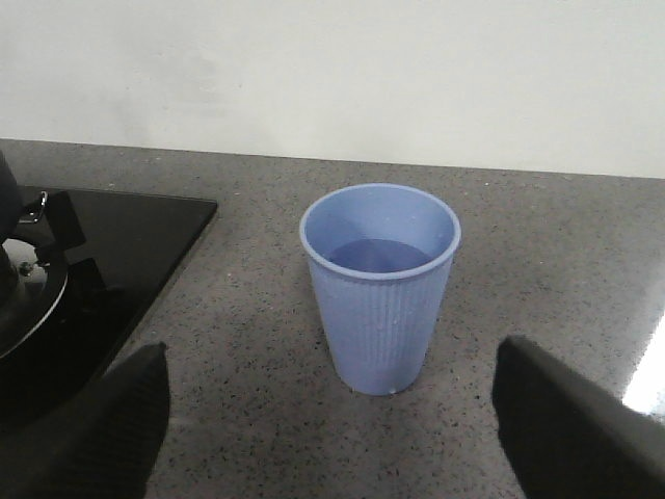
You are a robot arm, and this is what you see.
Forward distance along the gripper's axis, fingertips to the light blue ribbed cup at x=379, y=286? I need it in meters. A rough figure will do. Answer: 0.11 m or so.
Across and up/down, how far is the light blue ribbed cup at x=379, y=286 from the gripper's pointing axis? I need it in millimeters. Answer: It's 21 mm to the right and 32 mm down.
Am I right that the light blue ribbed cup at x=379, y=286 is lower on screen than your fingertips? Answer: No.
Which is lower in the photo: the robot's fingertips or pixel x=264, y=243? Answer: In the photo, the robot's fingertips appear lower than pixel x=264, y=243.
